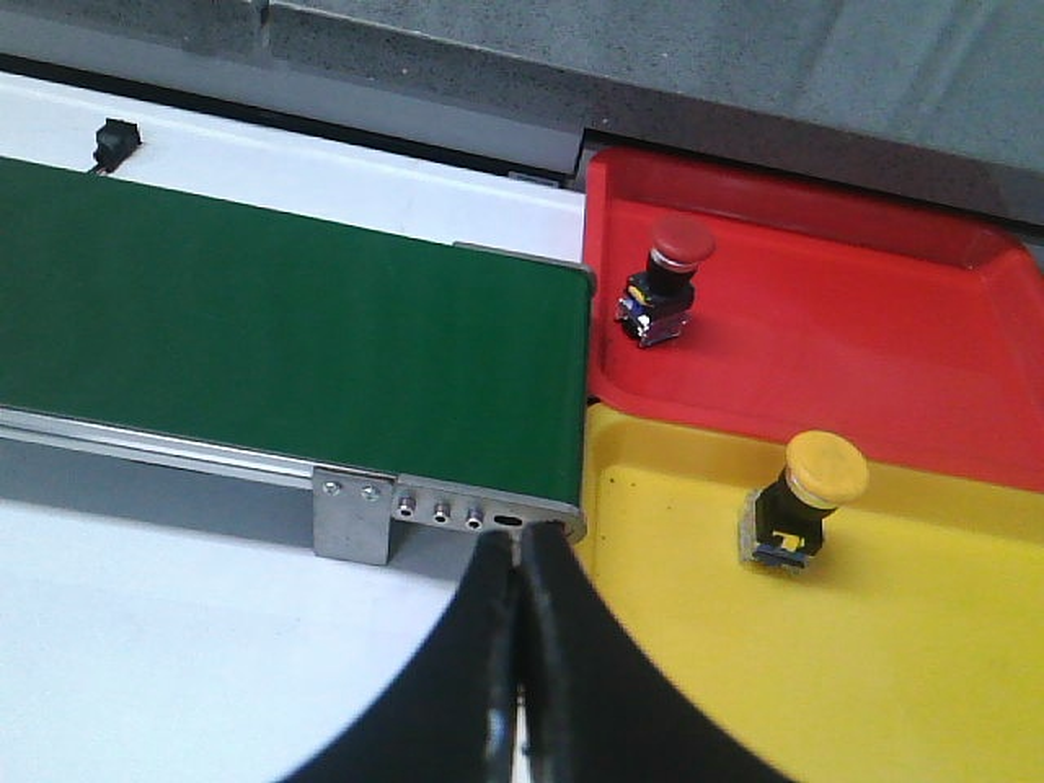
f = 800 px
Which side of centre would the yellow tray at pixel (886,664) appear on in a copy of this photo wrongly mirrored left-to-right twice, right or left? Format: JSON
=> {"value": "right"}
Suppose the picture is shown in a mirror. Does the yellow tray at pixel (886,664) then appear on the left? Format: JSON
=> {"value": "yes"}
